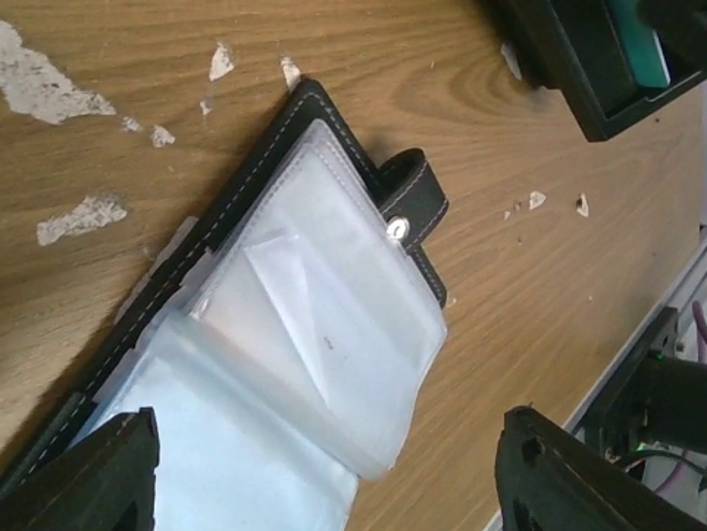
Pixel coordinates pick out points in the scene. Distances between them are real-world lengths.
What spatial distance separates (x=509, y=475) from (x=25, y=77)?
0.111 metres

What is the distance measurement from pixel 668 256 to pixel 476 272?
344mm

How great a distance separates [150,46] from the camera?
0.401ft

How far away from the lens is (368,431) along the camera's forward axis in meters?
0.172

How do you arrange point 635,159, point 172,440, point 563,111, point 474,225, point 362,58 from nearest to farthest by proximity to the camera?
1. point 172,440
2. point 362,58
3. point 474,225
4. point 563,111
5. point 635,159

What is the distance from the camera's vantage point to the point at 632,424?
0.406 meters

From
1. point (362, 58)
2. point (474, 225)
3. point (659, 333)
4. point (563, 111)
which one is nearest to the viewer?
point (362, 58)

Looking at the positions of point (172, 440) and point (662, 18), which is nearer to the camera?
point (172, 440)

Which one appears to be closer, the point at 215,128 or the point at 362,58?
the point at 215,128

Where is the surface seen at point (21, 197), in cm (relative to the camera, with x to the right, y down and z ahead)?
(-6.3, -1.3, 10.6)

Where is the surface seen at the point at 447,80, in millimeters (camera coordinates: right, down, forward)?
(35, -70, 216)

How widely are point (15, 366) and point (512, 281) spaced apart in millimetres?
218

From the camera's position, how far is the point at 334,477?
174 millimetres

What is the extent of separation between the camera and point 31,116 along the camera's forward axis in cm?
10.5

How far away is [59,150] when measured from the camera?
0.361ft

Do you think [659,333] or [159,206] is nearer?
[159,206]

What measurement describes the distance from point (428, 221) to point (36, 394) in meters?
0.118

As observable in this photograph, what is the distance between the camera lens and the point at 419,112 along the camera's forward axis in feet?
0.667

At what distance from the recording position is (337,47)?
16.8 cm

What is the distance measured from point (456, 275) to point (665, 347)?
1.087 feet

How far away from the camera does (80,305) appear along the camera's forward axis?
0.117 metres

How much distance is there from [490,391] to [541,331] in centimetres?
5.8

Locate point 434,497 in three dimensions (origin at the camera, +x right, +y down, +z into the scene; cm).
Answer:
(3.2, 9.3, 23.8)
